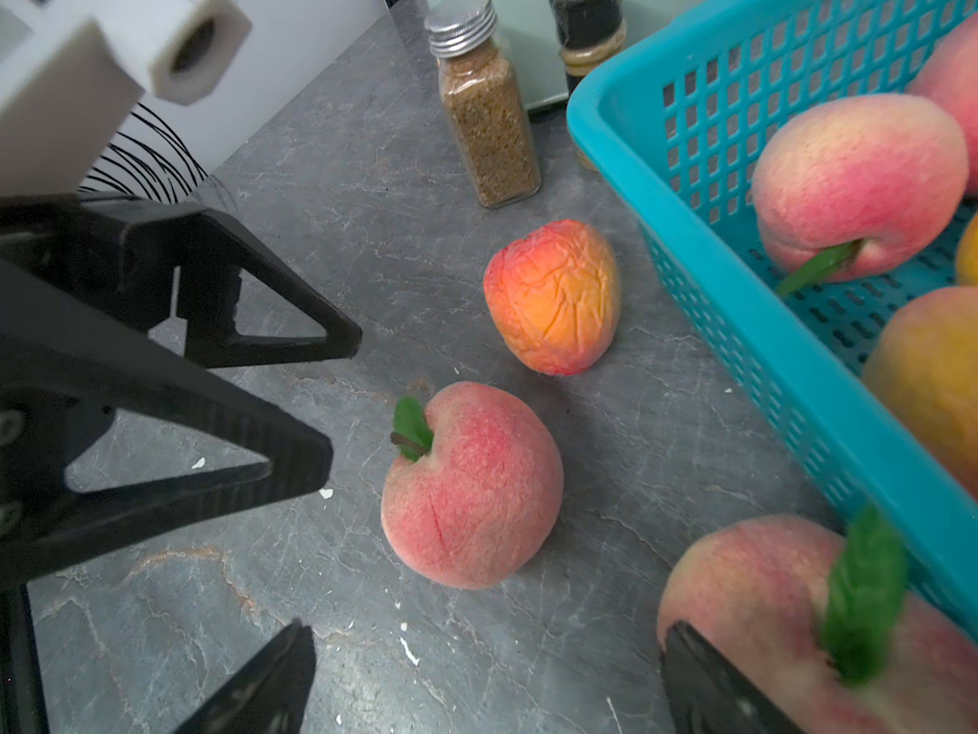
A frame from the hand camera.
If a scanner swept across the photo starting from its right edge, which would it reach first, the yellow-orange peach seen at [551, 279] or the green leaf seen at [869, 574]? the green leaf
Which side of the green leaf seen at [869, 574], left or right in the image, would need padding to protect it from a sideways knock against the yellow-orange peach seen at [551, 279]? left
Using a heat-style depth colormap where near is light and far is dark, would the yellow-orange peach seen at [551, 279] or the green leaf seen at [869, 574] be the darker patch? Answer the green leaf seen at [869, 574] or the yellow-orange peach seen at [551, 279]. the yellow-orange peach
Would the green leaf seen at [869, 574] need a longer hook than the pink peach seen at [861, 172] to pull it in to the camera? no
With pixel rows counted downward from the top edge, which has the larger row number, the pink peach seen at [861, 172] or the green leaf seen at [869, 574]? the green leaf
